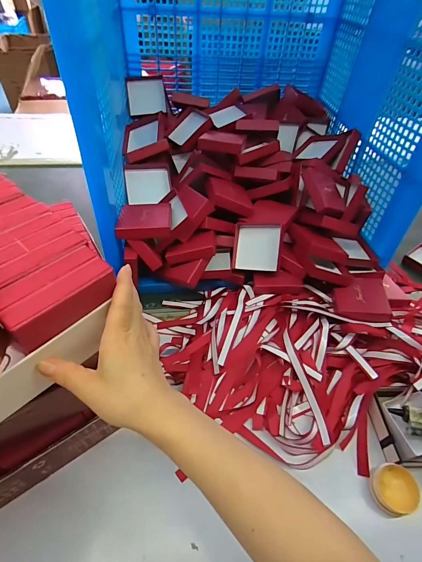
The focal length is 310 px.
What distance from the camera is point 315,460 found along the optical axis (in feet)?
1.396

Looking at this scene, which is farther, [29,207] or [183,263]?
[183,263]

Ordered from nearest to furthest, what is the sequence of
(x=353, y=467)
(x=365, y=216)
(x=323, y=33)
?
(x=353, y=467) < (x=365, y=216) < (x=323, y=33)

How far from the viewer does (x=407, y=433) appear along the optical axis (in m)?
0.435

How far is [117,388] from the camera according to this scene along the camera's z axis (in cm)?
24.6

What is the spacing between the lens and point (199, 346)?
51.2 cm

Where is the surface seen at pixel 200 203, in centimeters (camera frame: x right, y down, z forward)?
(-1.8, -13.9, 55.4)

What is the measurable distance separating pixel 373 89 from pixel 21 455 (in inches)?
32.02

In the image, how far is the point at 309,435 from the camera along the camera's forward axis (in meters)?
0.436

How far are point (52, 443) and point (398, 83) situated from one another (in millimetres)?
759

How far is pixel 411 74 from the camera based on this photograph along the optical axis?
508 mm

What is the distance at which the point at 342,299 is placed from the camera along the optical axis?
55.7 cm

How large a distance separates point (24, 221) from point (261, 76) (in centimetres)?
76.0

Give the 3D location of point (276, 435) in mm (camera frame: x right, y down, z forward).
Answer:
(93, 220, 436)

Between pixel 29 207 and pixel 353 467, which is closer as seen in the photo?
pixel 29 207

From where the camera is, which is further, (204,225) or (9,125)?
(9,125)

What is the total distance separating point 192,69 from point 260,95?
0.607 feet

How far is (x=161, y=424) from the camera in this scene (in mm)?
239

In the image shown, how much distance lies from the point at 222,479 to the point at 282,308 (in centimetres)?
35.0

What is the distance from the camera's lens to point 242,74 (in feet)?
2.602

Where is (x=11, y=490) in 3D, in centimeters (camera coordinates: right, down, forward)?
(-23.6, 24.8, 36.4)

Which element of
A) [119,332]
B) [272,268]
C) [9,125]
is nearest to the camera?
[119,332]

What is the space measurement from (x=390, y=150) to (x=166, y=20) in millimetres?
577
